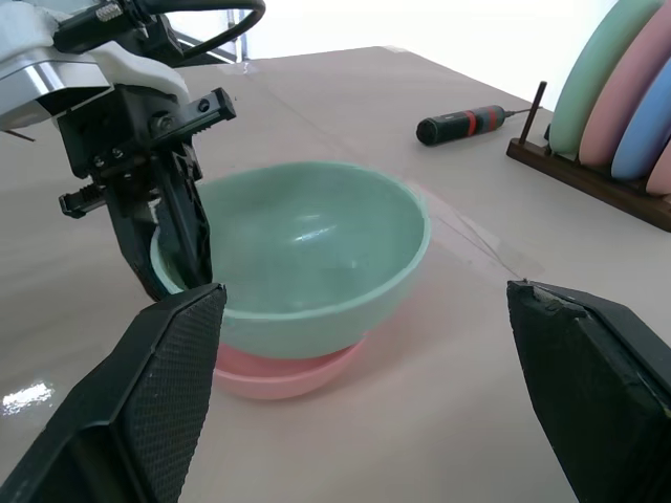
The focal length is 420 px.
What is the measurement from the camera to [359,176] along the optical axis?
269 mm

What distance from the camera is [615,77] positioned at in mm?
400

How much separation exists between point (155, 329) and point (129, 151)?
0.148 m

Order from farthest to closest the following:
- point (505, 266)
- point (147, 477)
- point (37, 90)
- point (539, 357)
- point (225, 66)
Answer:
point (225, 66), point (505, 266), point (37, 90), point (539, 357), point (147, 477)

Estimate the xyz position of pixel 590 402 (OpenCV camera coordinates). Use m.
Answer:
(0.043, 0.025, 0.068)

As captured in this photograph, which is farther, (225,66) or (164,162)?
(225,66)

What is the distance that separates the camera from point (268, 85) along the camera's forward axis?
65.2 cm

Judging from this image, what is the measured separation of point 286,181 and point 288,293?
0.075 m

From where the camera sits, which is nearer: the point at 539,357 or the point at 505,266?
the point at 539,357

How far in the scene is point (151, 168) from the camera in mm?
202

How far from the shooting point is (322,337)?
0.618 feet

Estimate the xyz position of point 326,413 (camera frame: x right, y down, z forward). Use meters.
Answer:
(-0.002, 0.096, 0.243)

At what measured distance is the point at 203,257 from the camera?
211 millimetres

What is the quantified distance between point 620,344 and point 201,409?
0.078 metres

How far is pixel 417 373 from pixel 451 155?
0.340 m

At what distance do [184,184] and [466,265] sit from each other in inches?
9.86

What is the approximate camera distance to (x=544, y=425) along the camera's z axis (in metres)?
0.082

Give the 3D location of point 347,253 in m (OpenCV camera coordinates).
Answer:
(0.012, 0.001, 0.278)

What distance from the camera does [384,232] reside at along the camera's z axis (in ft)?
0.860

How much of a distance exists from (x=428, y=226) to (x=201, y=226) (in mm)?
119

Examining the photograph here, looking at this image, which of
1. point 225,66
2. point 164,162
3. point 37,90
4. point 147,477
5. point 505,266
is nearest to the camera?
point 147,477

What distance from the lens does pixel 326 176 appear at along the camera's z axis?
27.6 cm

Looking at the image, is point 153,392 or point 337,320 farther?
point 337,320
